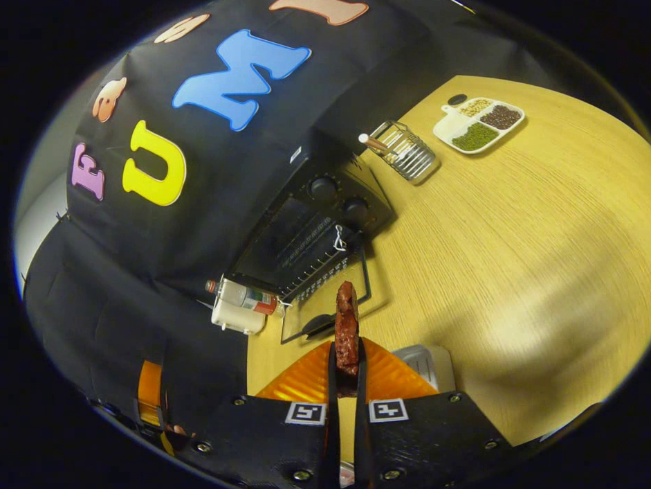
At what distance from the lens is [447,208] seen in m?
0.273

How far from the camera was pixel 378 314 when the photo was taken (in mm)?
295

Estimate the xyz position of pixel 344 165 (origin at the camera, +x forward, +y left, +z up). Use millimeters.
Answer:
(339, -30, 144)

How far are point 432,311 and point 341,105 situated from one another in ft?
1.879

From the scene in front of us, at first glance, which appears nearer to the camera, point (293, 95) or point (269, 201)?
point (269, 201)

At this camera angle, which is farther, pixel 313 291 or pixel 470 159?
pixel 313 291

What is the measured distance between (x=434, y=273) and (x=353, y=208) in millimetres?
159

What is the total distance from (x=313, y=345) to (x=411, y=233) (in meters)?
0.293

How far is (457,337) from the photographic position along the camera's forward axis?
0.594ft

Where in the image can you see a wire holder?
(406, 154)

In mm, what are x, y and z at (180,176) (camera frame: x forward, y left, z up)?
(593, 489, 257)

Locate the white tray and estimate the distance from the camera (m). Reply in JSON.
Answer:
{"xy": [430, 366], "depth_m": 0.154}

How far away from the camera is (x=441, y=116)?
35.8cm

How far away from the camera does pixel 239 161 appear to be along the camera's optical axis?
0.595m

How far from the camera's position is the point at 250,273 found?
0.471 m

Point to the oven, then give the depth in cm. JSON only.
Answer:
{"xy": [319, 227], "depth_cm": 50.2}

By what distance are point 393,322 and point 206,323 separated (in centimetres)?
113.6

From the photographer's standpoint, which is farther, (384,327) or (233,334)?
(233,334)

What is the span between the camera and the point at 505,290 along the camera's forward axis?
16.0 cm

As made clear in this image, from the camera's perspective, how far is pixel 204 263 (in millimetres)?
865
